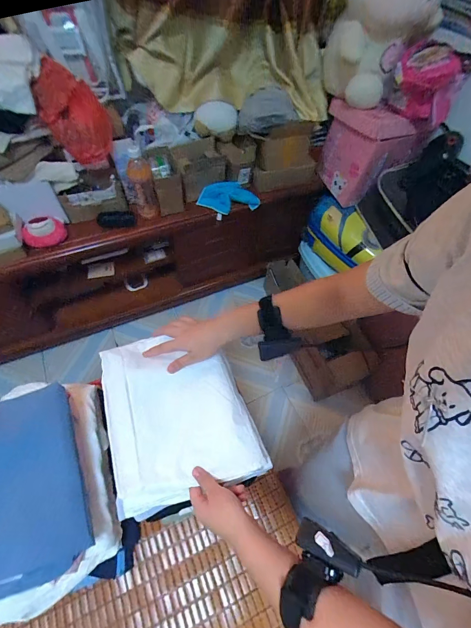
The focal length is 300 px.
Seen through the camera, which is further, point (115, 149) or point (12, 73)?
point (115, 149)

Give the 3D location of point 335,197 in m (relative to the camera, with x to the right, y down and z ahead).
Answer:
(0.365, -0.428, 1.087)

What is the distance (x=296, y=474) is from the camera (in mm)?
1059

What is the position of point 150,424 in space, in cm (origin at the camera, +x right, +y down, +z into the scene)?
(-13.9, 17.9, 48.1)

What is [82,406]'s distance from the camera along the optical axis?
1.985 ft

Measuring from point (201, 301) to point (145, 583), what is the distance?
1.101 m

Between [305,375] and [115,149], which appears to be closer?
[115,149]

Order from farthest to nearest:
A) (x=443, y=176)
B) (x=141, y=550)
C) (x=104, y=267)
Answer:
1. (x=104, y=267)
2. (x=443, y=176)
3. (x=141, y=550)

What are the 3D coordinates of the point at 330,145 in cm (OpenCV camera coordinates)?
(31.3, -55.8, 98.0)

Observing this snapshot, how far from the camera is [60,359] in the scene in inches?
54.35

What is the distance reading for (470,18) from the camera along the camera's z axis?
0.749m

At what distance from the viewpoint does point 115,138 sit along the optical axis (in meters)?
0.873

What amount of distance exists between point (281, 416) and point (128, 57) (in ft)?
4.291

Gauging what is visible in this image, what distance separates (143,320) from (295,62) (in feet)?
3.816

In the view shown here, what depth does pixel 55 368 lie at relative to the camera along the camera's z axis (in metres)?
1.383

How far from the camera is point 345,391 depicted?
4.152 ft

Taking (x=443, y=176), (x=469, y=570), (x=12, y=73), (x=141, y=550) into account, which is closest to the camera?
(x=469, y=570)

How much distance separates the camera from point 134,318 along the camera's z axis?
1417mm

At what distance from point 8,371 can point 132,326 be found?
0.538 m

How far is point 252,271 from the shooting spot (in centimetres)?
144.0

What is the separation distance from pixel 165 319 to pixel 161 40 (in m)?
1.040

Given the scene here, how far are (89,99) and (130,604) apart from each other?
1.135m

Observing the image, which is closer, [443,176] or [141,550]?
[141,550]
